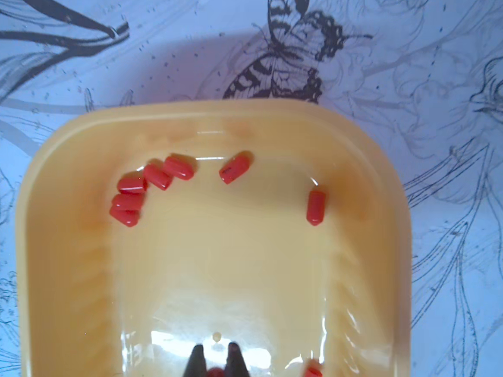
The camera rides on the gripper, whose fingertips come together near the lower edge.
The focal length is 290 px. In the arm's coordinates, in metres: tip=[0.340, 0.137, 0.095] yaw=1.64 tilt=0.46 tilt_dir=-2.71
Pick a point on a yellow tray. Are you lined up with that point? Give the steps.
Yellow tray: pixel (211, 265)
Where the gripper would land: (240, 278)
Gap right in the image ≈ -0.019 m
Gap up in the image ≈ 0.006 m
Image right, in the arm's axes = (cos(yaw), sin(yaw)) = (cos(1.64), sin(1.64)) = (-0.069, 0.998)
Image up, in the arm's axes = (-sin(yaw), cos(yaw)) = (-0.998, -0.069)
Move = gap right × image right + gap up × image up = -0.019 × (-0.069, 0.998) + 0.006 × (-0.998, -0.069) = (-0.005, -0.019) m
New position = tip + move = (0.340, 0.137) + (-0.005, -0.019) = (0.335, 0.118) m
Distance to move = √((-0.005)² + (-0.019)²) = 0.01965 m
Lined up (within 0.02 m)? 0.01965 < 0.02, so yes
